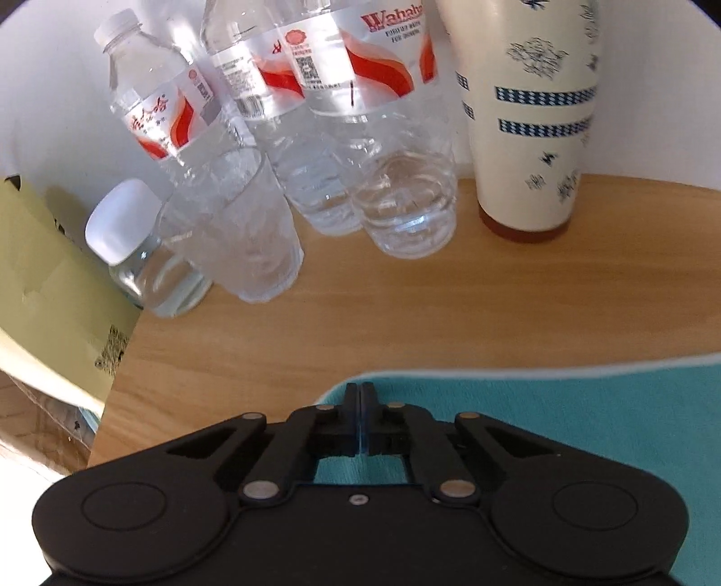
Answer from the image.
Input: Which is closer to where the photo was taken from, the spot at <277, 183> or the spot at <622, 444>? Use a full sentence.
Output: The spot at <277, 183> and the spot at <622, 444> differ in depth, and the closer of them is the spot at <622, 444>.
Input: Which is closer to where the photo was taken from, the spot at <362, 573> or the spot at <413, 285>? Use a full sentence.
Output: The spot at <362, 573> and the spot at <413, 285> differ in depth, and the closer of them is the spot at <362, 573>.
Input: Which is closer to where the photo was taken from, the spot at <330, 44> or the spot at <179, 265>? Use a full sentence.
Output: The spot at <330, 44> and the spot at <179, 265> differ in depth, and the closer of them is the spot at <330, 44>.
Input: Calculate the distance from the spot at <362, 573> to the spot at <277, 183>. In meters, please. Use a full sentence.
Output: distance from the spot at <362, 573> to the spot at <277, 183> is roughly 0.220 meters
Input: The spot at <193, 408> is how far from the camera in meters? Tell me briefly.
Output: The spot at <193, 408> is at a depth of 0.228 meters.
